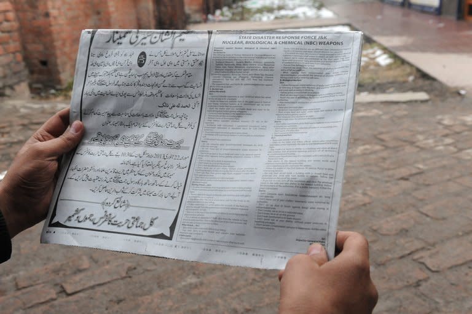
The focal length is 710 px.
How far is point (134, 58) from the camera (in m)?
0.90
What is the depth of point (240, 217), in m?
0.80
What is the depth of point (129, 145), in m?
0.88
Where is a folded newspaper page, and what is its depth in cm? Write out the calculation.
Position in the image: (208, 143)
Endpoints: (61, 175), (351, 113)
Span in the image = √((351 - 61)² + (175 - 113)²) = 297 px
Real span ≈ 35.0 cm
Distance from the camera = focal length · real span / span in the image = 710 · 35.0 / 297 = 83.7 cm
